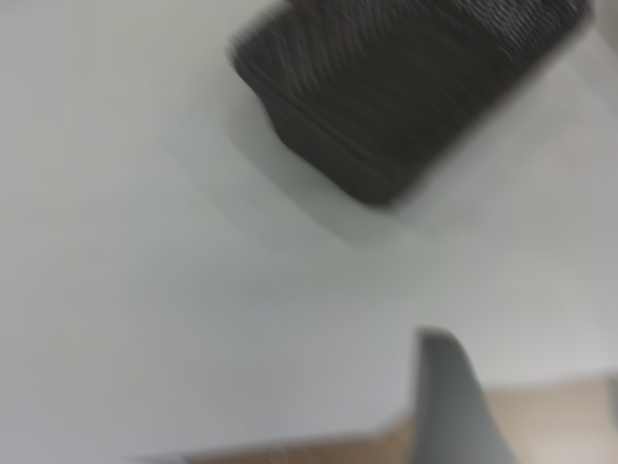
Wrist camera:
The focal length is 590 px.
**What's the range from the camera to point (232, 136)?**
0.569 meters

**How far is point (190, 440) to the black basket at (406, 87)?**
0.383 meters

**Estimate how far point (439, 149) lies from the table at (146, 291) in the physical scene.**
0.263 meters

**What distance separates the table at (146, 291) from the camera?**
0.493 meters

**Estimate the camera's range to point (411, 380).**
0.467 meters

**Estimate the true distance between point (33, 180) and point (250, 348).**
0.253 meters

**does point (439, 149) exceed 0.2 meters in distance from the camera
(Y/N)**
Y

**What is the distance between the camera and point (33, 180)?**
0.536 meters

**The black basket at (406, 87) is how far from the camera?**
0.592 meters

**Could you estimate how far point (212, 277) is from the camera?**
0.501 meters

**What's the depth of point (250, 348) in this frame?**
0.474 meters

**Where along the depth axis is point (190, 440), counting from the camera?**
0.441 meters

